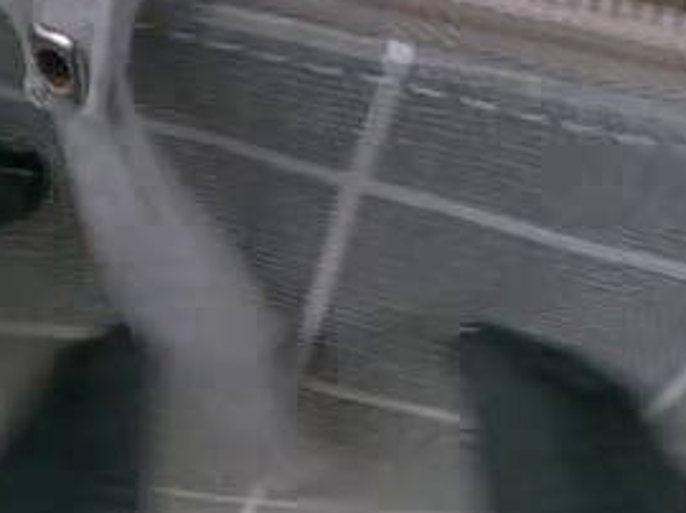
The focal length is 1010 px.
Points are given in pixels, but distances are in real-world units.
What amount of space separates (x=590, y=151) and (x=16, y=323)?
0.065 m

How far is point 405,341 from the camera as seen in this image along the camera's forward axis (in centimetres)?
12.2

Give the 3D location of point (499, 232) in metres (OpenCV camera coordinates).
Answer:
(0.016, -0.003, 0.110)

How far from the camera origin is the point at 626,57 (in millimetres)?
97

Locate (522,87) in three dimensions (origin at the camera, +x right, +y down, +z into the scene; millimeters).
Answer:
(16, -16, 97)

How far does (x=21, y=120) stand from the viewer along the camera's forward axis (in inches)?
3.50

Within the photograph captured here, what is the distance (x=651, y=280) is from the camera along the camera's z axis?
117 mm

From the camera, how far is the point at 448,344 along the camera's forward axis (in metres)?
0.117

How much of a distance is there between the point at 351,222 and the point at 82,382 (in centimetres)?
3.8

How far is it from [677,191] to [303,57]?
0.134 feet

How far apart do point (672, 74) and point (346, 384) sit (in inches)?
2.22

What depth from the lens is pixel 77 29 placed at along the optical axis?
0.264 ft

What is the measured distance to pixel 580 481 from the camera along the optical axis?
7.7 cm

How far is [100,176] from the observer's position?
0.087 m

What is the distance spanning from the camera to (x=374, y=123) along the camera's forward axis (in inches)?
3.91

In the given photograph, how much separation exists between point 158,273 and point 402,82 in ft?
0.095

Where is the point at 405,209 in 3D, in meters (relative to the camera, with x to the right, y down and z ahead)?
(0.006, -0.005, 0.108)

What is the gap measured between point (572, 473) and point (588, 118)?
0.037m
